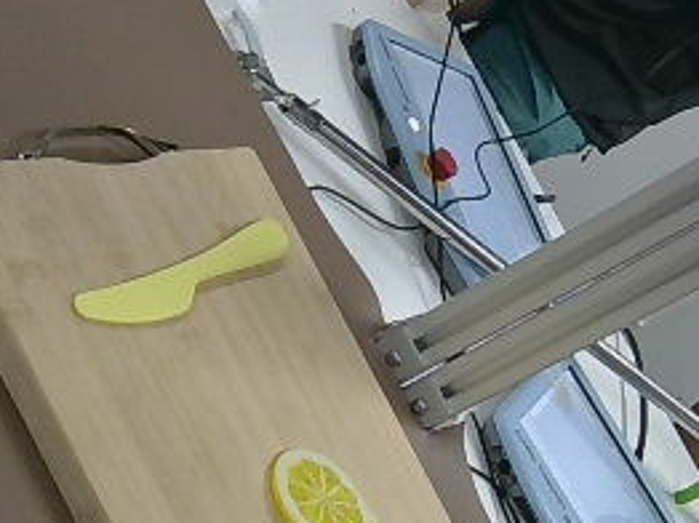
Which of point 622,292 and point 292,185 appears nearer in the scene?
point 622,292

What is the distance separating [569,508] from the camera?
1008 mm

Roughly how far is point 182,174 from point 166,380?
0.132 metres

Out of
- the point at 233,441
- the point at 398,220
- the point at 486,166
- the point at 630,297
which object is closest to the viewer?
the point at 233,441

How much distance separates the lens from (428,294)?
1.065 metres

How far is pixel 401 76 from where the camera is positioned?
118.6 cm

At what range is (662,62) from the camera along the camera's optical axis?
1655 mm

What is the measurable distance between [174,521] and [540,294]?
0.862ft

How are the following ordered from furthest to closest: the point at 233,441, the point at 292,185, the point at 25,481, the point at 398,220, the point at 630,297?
the point at 398,220 > the point at 292,185 > the point at 630,297 > the point at 233,441 > the point at 25,481

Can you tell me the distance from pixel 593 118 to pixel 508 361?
42.70 inches

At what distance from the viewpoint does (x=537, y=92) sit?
168.9 cm

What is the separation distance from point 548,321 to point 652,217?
83 millimetres

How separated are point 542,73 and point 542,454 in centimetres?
78.7

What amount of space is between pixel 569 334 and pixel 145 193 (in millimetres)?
244

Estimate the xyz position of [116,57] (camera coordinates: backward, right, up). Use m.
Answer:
(-0.684, -0.124, 0.109)

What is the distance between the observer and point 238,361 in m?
0.602

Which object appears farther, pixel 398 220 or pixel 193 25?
pixel 398 220

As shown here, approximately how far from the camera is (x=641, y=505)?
1140 mm

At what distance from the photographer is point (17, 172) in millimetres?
548

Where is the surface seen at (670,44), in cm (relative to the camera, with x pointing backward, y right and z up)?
(-163.7, 42.5, 28.7)

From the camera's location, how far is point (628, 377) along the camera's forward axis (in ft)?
3.814

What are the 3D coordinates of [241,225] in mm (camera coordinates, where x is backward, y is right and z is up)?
(-663, -57, 19)

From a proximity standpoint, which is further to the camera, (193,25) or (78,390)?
(193,25)
